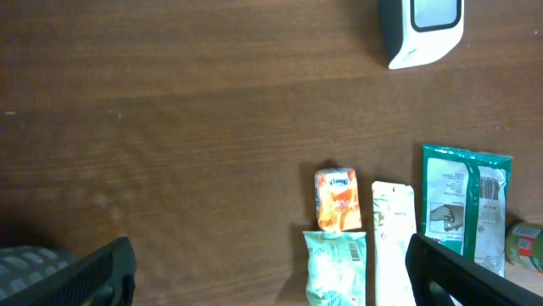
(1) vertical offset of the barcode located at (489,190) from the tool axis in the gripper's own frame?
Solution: 5.8 in down
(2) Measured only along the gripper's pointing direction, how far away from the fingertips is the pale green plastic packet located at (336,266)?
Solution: 6.6 in
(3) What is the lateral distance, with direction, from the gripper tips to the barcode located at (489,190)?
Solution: 12.3 in right
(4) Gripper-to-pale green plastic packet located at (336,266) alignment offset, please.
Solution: 3.1 in right / 7.8 in down
